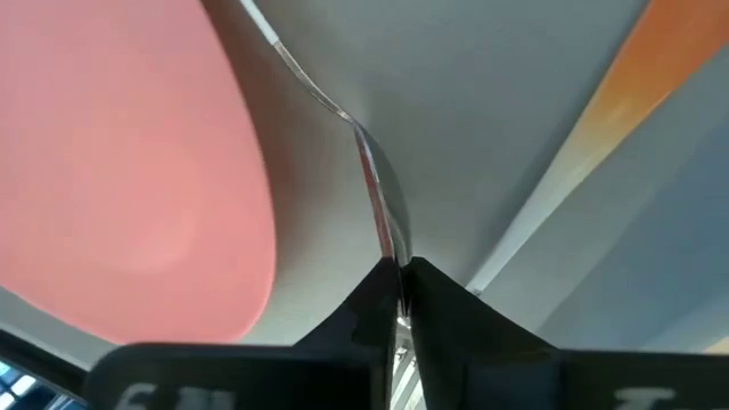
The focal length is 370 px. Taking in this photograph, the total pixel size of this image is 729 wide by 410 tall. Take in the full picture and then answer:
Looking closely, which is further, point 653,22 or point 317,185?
point 317,185

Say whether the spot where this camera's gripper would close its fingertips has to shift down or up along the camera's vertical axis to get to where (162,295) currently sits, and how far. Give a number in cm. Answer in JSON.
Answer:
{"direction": "down", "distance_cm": 2.2}

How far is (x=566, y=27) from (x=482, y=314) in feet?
0.197

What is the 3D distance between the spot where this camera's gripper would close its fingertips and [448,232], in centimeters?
1.9

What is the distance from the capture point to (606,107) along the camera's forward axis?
0.080m

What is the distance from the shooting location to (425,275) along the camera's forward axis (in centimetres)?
9.1

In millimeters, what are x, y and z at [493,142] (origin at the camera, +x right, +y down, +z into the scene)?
(32, -17, 93)

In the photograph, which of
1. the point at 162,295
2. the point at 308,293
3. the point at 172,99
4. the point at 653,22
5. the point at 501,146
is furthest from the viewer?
the point at 162,295

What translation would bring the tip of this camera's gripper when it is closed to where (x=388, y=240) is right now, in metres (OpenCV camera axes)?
(-0.003, -0.009, 0.010)

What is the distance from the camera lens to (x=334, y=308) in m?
0.146

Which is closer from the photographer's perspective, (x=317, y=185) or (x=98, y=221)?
(x=317, y=185)

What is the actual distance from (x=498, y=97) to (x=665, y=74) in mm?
32

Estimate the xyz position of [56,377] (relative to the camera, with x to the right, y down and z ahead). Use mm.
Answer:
(-286, 155, 336)

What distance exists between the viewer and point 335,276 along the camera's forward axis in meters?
0.137

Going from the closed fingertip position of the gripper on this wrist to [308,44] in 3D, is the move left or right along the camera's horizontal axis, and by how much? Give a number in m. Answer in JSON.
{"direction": "left", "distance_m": 0.025}

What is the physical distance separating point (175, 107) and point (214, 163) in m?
0.020

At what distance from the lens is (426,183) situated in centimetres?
10.6

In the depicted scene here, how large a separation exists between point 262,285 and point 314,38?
0.097 m

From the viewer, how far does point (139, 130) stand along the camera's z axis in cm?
12.5

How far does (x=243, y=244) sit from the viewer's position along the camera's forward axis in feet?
0.457

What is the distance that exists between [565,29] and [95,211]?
184 millimetres

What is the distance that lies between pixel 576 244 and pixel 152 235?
0.514 ft

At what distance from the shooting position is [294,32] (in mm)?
94

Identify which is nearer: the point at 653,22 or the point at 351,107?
the point at 653,22

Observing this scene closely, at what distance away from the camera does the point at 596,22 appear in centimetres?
7.2

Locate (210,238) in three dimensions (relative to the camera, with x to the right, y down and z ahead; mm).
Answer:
(-62, 12, 143)

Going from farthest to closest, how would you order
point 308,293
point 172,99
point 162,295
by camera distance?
1. point 162,295
2. point 308,293
3. point 172,99
